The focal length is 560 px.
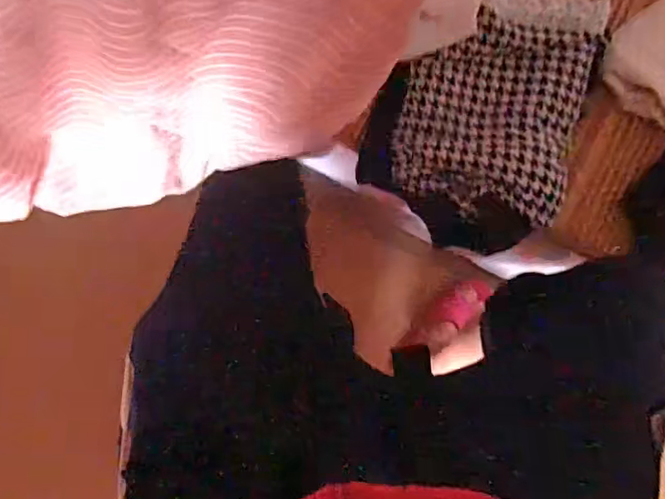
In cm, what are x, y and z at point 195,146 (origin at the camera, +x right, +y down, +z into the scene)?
(-10.1, -7.5, 39.7)

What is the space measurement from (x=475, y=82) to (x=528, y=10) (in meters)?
0.084

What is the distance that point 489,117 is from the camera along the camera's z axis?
619mm

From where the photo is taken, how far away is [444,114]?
61.3cm

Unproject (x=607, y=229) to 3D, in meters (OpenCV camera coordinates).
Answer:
(0.290, -0.021, 0.682)

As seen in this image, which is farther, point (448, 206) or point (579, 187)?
point (579, 187)

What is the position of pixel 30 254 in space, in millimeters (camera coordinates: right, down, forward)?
(-251, 4, 428)

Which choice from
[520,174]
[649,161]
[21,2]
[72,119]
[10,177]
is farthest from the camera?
[649,161]

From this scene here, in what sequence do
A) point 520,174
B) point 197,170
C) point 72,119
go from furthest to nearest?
1. point 520,174
2. point 197,170
3. point 72,119

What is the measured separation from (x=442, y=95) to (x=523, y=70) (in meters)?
0.085

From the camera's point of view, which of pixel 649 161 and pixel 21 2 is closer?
pixel 21 2

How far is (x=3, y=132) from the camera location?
0.292 meters

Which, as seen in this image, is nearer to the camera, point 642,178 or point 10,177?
point 10,177

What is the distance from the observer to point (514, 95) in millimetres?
625

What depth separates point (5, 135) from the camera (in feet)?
0.965

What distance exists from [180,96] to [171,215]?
21.3 centimetres

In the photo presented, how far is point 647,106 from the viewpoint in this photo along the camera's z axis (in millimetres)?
655

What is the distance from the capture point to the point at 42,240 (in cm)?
43.6

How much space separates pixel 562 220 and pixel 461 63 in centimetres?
22.1

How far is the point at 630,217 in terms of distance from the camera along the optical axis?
0.672 meters

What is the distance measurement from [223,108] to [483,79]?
36.2cm

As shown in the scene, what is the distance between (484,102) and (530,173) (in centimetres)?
9.1

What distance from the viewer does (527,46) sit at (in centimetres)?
61.8
